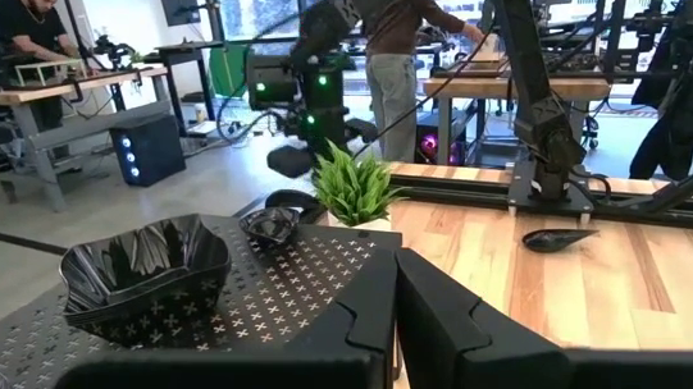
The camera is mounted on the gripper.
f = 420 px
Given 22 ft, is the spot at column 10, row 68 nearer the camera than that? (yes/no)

Yes.

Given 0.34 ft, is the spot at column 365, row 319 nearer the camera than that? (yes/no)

Yes.

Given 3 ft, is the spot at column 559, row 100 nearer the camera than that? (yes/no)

Yes.

